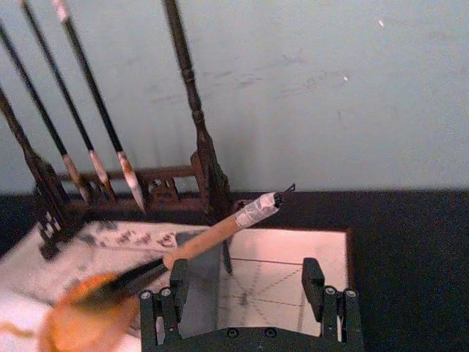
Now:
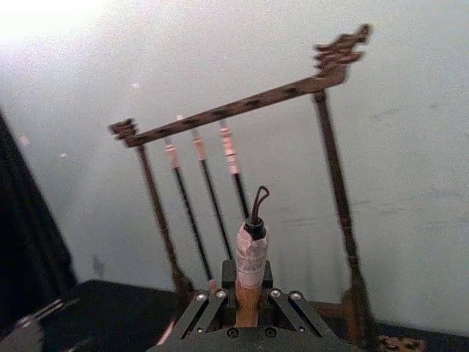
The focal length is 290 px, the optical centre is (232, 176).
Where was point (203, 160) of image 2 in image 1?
[24, 5]
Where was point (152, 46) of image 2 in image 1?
out of view
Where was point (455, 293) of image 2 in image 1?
[299, 156]
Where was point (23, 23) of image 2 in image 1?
out of view
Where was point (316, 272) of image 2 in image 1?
[189, 152]
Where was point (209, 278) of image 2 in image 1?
[63, 153]
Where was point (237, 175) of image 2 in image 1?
[68, 22]
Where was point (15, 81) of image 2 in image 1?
out of view
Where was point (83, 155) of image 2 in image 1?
out of view
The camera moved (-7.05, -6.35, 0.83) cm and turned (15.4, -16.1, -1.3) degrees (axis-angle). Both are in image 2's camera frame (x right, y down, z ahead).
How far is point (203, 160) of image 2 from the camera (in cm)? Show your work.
Same point in image 1: (24, 5)
Lens distortion: small
Corrected for the turn = (24, 5) rotated by (-15.4, 16.1, 1.3) degrees = (145, 110)
Parallax in x = 145 - 203 = -58 px
Pixels from centre = 145 - 232 = -87 px
Depth = (focal length * move right - pixels from centre * move ahead) / parallax = (290 * (-7.05) - (-87) * 0.83) / (-58) = (-2044.5 - (-72.21)) / (-58) = -1972.29 / (-58) = 34.0 cm
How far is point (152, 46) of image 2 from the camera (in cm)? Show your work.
Same point in image 1: out of view, so can't triangulate
Depth ≈ 48.9 cm
